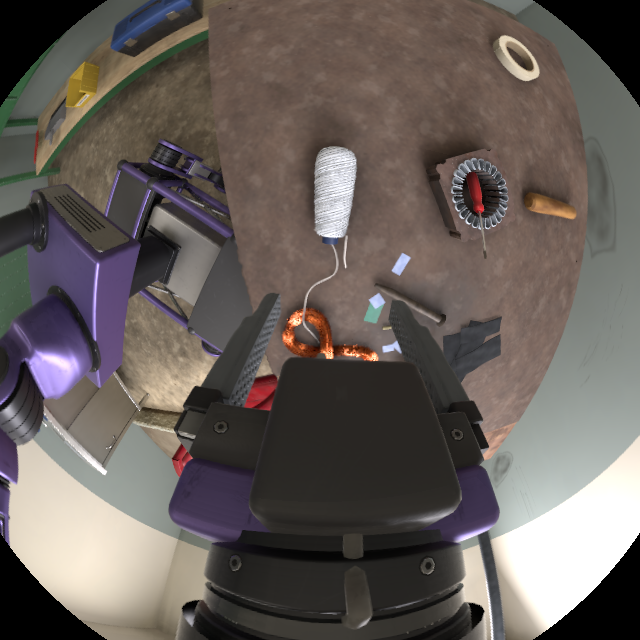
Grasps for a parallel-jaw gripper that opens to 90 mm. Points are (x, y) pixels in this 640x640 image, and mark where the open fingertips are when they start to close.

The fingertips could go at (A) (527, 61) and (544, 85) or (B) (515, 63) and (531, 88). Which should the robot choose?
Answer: B

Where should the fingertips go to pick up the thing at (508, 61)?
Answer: [[518, 57], [539, 90]]

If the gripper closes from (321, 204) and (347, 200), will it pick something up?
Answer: No

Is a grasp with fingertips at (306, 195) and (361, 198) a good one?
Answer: Yes

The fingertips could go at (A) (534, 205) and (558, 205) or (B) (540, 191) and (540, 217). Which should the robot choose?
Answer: B

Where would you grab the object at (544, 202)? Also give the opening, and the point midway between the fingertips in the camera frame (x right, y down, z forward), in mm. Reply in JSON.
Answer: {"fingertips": [[549, 193], [549, 219]], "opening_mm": 51, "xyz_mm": [411, -203, 230]}

